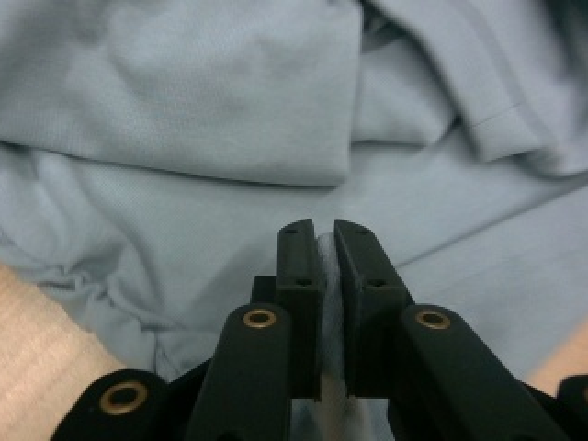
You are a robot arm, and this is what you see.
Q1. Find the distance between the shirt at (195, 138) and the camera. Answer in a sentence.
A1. From the lens, the shirt at (195, 138) is about 100 mm away.

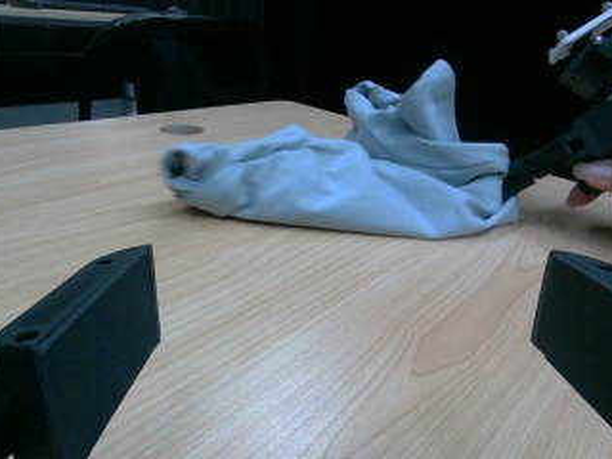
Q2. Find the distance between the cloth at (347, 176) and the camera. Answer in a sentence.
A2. From the lens, the cloth at (347, 176) is about 288 mm away.

